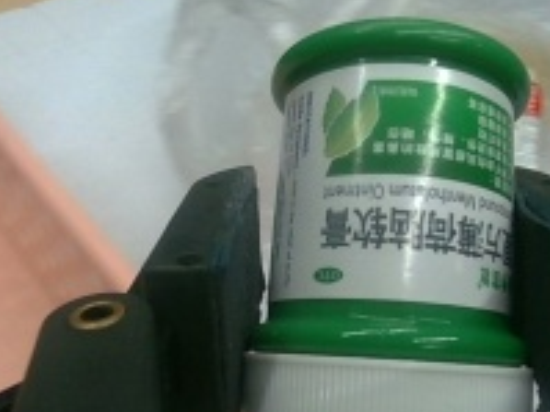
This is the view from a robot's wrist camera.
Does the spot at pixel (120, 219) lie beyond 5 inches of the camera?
Yes
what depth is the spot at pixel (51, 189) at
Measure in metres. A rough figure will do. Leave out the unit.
0.18
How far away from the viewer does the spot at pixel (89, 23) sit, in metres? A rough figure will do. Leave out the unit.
0.40
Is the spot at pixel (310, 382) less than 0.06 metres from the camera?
No
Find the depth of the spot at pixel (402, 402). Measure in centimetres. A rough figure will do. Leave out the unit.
7
